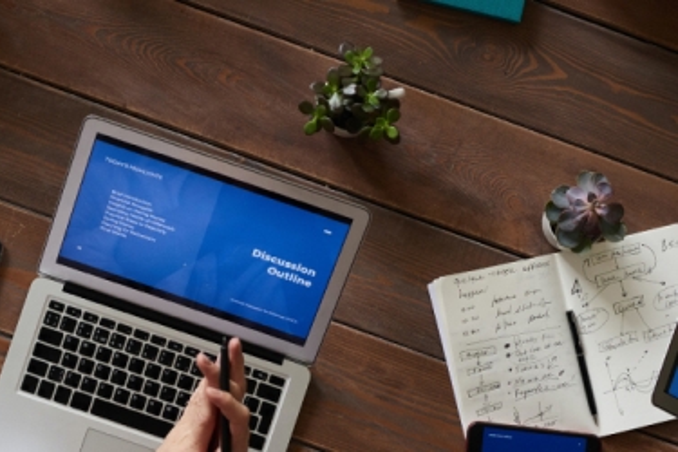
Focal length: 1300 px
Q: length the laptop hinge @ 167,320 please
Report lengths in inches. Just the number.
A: 9.9
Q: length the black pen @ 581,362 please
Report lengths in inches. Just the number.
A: 4.7
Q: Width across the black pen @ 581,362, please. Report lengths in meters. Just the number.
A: 0.008
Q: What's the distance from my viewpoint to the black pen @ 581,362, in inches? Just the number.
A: 57.8
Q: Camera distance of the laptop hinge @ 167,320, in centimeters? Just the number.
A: 141.6
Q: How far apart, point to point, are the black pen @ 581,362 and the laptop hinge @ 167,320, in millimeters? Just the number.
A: 474
